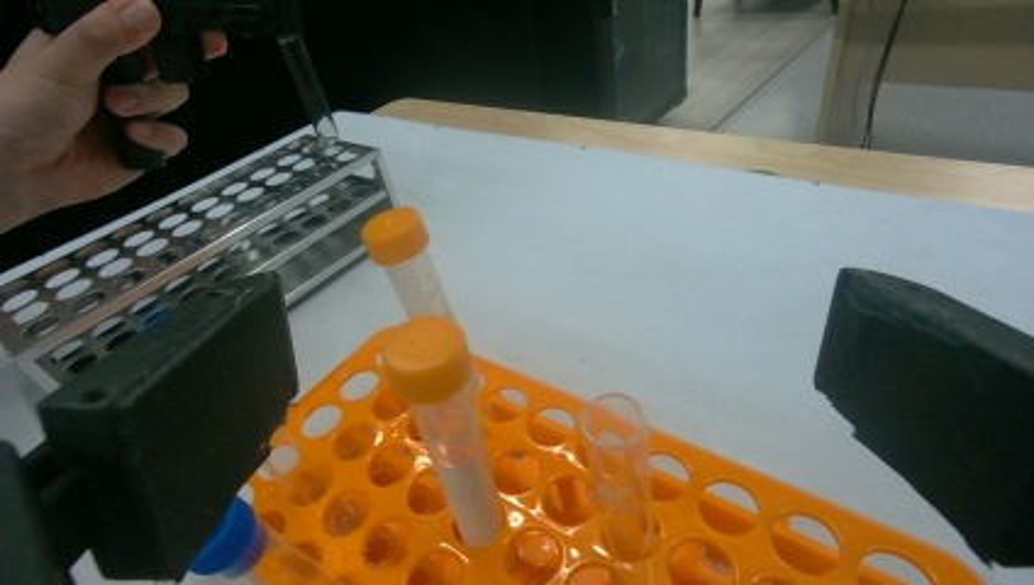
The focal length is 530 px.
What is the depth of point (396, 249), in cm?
17.4
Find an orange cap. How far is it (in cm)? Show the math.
Location: (396, 237)
Endpoints: (368, 249), (420, 223)
Size in pixels = √((420 - 368)² + (249 - 223)²) = 58 px
Real size ≈ 1.9 cm
Distance from the camera = focal length × real size / size in pixels = 530 × 1.9 / 58 = 17.4 cm
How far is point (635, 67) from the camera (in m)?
1.758
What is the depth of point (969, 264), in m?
0.292
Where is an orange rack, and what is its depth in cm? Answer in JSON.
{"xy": [752, 532], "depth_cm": 15.8}
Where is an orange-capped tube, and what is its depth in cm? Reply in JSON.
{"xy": [427, 364], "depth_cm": 12.1}
